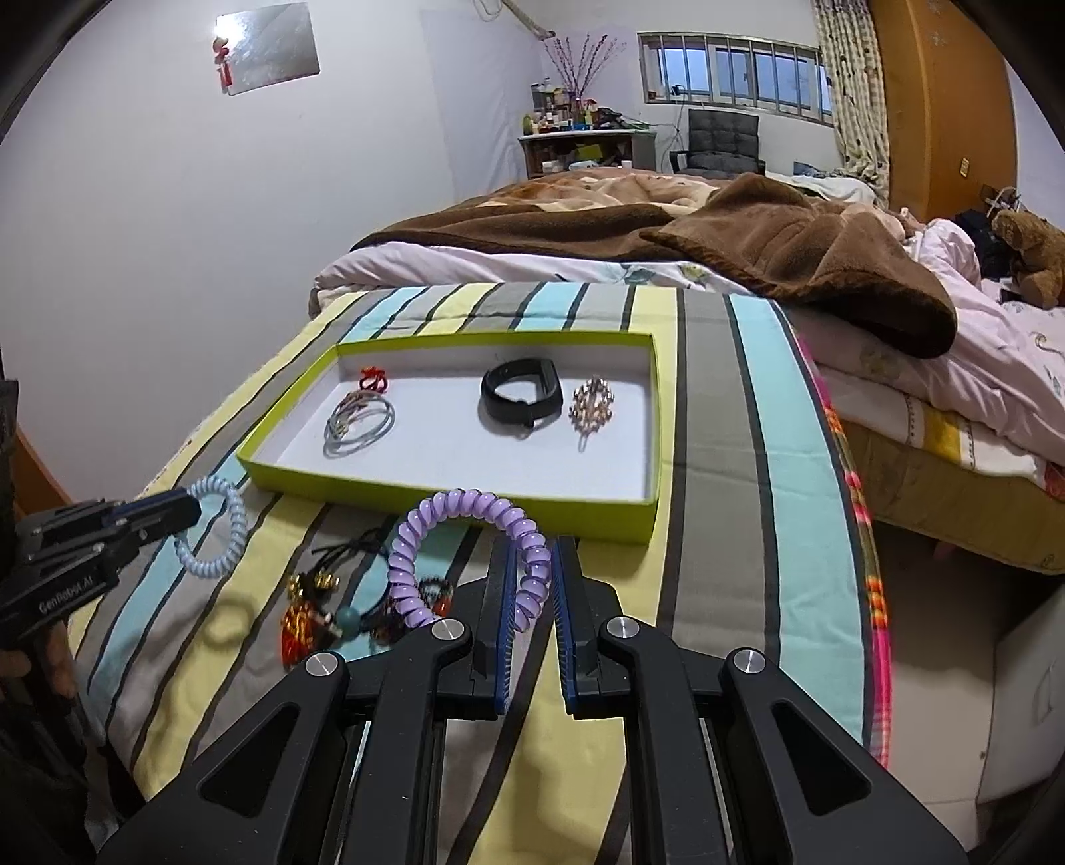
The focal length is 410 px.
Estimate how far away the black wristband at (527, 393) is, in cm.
26.8
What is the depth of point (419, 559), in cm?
20.5
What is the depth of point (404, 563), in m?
0.128
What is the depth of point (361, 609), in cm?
18.4
